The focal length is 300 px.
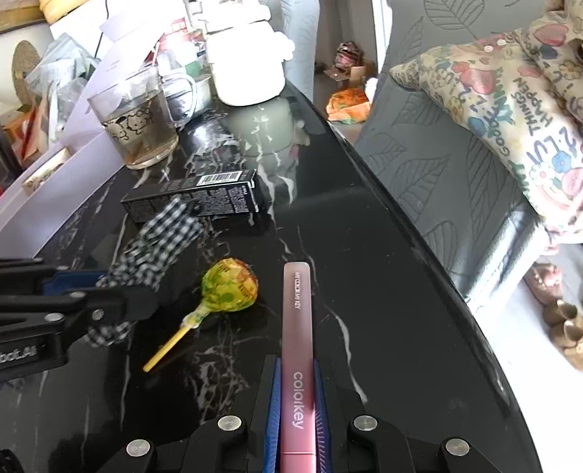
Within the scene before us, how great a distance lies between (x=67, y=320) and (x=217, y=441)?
0.08 m

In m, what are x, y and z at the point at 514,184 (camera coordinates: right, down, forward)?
(0.214, -0.060, 0.231)

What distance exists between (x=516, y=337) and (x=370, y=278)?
0.98 m

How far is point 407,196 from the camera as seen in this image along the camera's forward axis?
1.285 feet

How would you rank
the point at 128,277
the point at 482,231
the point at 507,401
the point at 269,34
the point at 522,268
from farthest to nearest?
the point at 269,34, the point at 482,231, the point at 522,268, the point at 128,277, the point at 507,401

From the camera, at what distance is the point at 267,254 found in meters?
0.18

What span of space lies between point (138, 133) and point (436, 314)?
322mm

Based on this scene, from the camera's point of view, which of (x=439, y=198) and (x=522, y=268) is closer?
(x=522, y=268)

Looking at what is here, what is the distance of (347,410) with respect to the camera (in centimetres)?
7.6

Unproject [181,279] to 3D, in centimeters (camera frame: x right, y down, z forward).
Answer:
(-7.1, 2.6, 18.2)

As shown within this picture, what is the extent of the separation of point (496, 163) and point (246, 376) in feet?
0.99

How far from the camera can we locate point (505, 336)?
77.7 centimetres

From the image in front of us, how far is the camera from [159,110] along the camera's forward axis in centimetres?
29.1

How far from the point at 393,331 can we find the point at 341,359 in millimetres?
29

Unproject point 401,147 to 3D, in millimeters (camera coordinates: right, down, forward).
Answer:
(161, -137, 414)

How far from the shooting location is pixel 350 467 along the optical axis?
54 mm

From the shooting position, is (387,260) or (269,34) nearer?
(387,260)

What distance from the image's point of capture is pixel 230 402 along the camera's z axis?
12.0cm

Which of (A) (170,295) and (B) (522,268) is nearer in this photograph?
(A) (170,295)

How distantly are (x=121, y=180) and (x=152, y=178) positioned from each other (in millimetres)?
61

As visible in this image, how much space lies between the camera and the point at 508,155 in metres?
0.19

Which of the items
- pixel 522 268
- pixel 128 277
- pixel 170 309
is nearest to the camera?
pixel 128 277

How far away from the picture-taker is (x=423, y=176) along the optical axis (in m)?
0.37
